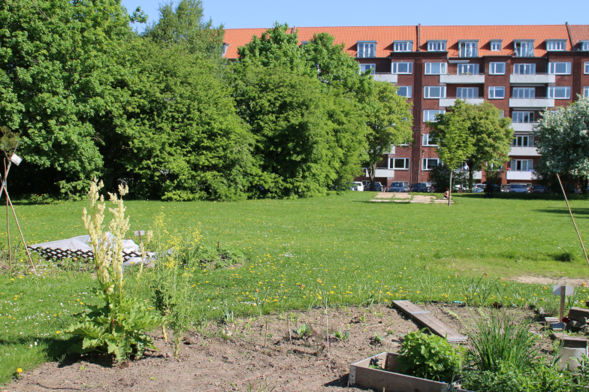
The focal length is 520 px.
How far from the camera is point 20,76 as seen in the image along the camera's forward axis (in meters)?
23.5

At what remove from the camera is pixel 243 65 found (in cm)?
3663

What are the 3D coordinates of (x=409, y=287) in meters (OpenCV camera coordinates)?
(1.81, 1.44, 8.25)

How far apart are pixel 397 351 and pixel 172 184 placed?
85.8ft

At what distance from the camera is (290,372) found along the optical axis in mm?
4634

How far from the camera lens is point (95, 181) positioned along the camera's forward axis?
427 centimetres

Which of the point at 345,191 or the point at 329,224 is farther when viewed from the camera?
the point at 345,191

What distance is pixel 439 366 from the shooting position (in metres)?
4.22

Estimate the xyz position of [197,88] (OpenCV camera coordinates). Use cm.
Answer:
(-568, -624, 3007)

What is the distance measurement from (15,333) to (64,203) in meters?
22.2

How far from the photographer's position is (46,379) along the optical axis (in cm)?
433

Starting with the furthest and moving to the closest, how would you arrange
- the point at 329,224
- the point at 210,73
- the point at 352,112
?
the point at 352,112, the point at 210,73, the point at 329,224

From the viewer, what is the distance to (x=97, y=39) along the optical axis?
26255 mm

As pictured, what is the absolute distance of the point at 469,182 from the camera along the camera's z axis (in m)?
52.8

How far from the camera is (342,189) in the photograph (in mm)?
41840

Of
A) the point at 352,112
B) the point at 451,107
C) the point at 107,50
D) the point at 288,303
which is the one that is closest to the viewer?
the point at 288,303

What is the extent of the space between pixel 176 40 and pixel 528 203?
1182 inches

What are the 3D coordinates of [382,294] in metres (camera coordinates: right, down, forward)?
(1.26, 1.42, 7.48)

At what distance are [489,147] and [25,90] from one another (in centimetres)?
4299

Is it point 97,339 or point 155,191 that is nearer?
point 97,339

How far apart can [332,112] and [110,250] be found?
34263mm

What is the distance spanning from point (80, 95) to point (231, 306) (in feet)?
75.7
